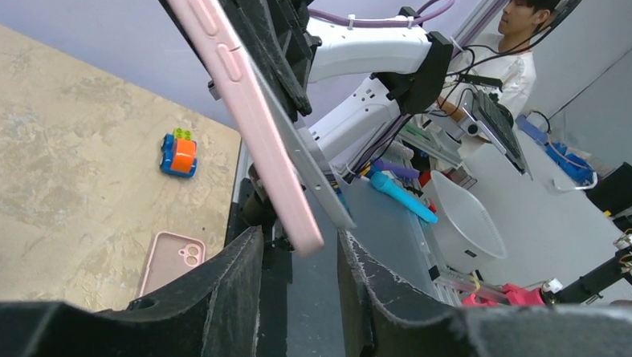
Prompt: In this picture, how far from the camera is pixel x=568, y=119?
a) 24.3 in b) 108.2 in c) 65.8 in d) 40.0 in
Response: b)

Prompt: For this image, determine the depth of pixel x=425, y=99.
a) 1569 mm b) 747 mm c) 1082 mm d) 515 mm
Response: d)

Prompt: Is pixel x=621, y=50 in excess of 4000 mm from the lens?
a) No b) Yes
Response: a)

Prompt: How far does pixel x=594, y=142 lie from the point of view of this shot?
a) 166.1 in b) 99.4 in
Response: b)

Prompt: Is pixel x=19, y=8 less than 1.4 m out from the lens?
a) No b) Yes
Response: b)

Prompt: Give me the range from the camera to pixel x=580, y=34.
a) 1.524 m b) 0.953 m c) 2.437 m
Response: c)

